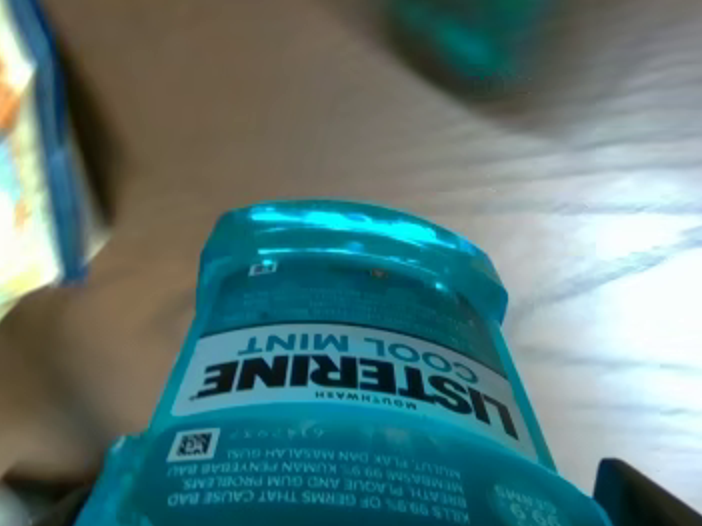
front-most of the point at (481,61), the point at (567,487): the point at (567,487)
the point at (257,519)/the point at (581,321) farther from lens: the point at (581,321)
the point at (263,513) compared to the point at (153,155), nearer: the point at (263,513)
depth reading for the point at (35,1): 28.1 centimetres
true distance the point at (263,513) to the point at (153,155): 25.8 centimetres
